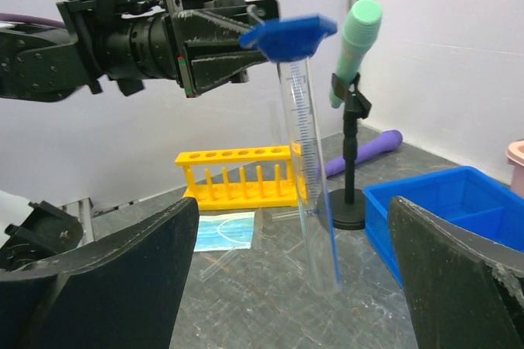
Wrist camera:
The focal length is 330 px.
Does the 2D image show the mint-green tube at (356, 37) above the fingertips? yes
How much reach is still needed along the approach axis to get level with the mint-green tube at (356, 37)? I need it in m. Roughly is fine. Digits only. 0.29
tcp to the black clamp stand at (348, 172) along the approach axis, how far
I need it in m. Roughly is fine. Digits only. 0.26
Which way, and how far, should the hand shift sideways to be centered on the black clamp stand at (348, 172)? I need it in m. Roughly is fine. right 0.09
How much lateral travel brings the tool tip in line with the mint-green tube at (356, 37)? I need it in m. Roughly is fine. right 0.07
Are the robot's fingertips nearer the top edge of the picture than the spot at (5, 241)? yes
